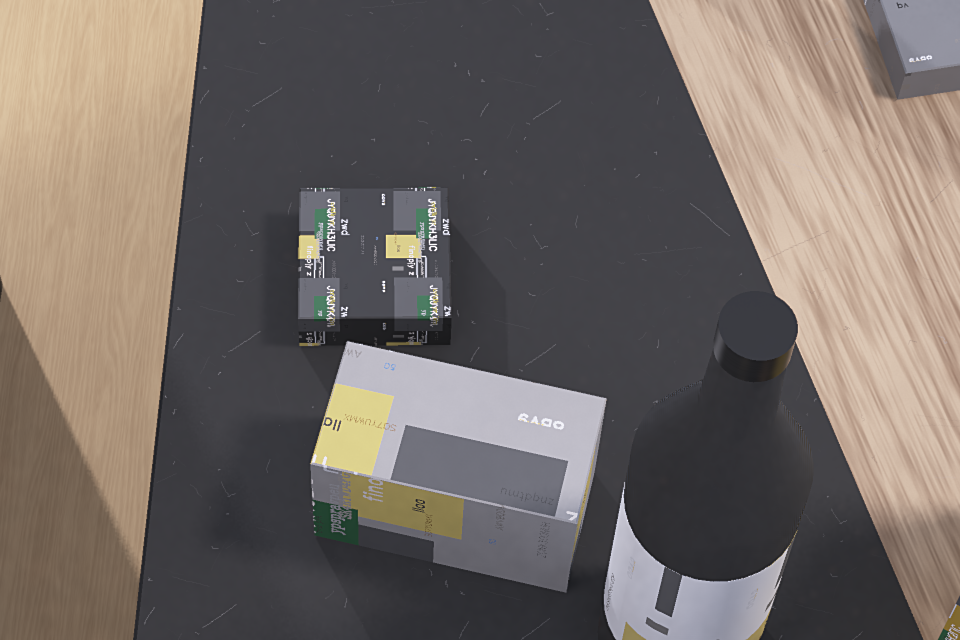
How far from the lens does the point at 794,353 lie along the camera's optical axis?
50.38 inches

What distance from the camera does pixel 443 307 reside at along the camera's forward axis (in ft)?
4.110

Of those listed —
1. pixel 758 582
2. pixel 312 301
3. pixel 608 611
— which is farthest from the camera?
pixel 312 301

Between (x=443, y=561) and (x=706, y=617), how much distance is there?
17.1cm

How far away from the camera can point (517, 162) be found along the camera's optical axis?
1332 millimetres

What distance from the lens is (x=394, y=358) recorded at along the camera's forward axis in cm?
118.0

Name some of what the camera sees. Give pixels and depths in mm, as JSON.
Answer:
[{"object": "bottle", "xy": [713, 491], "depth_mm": 1004}]

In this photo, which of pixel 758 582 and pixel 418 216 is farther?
pixel 418 216

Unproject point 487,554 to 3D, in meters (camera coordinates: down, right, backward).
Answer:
(0.111, 0.004, -1.192)

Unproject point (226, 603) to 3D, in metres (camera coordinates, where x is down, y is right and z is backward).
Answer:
(0.136, -0.121, -1.202)

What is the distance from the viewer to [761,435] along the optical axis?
3.245 feet

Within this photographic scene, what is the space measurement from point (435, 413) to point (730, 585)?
18.1 cm

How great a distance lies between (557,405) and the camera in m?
1.171

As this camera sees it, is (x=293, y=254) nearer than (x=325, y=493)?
No

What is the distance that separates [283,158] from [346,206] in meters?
0.066

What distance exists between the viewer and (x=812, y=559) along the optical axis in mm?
1223

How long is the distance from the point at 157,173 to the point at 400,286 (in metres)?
0.819

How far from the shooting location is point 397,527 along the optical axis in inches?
46.84
